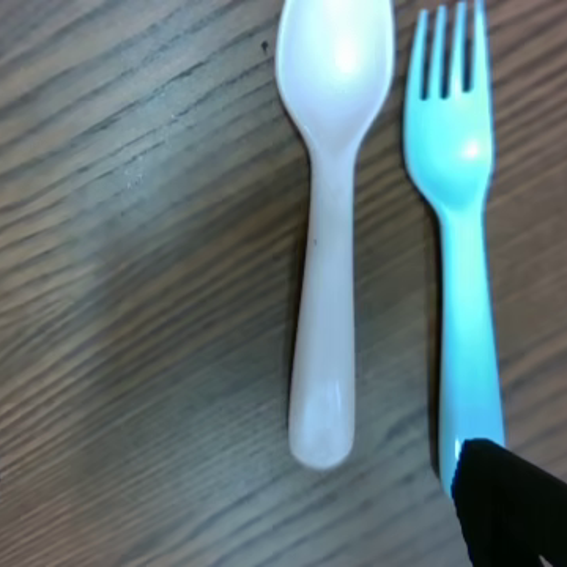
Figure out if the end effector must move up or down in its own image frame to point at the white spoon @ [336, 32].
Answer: That's a move up.
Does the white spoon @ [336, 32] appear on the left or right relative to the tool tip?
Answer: The answer is right.
